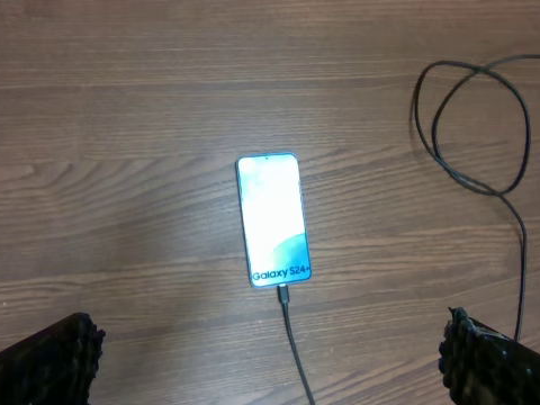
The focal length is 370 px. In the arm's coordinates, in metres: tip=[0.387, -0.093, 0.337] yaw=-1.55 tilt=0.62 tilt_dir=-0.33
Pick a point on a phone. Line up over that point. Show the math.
Phone: pixel (269, 180)
Going straight down, the gripper lands at: (201, 267)
Error right in the picture: about 0.077 m
Error up in the picture: about 0.104 m
Picture right, in the arm's axes = (cos(yaw), sin(yaw)) = (cos(-1.55), sin(-1.55)) = (0.021, -1.000)
Picture up, in the arm's axes = (-sin(yaw), cos(yaw)) = (1.000, 0.021)
Move = error right * picture right + error up * picture up = 0.077 * (0.021, -1.000) + 0.104 * (1.000, 0.021) = (0.106, -0.075) m
New position = tip + move = (0.387, -0.093) + (0.106, -0.075) = (0.493, -0.168) m
Length of the move = sqrt(0.106^2 + (-0.075)^2) = 0.130 m
Lined up before the move (within 0.02 m)? 0.130 >= 0.02, so no
